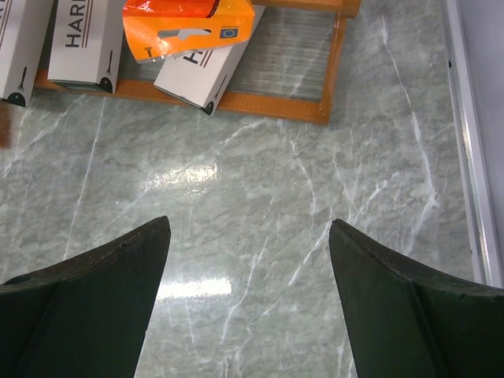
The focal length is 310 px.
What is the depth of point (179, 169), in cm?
36.1
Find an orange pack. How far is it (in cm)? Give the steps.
Pixel: (161, 27)
Edges: (125, 31), (251, 31)
Size in pixels = 251 − 125 = 126 px
Physical size ≈ 7.0 cm
Depth = focal length × physical size / size in pixels = 310 × 7.0 / 126 = 17.2 cm
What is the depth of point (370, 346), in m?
0.093
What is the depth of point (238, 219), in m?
0.350
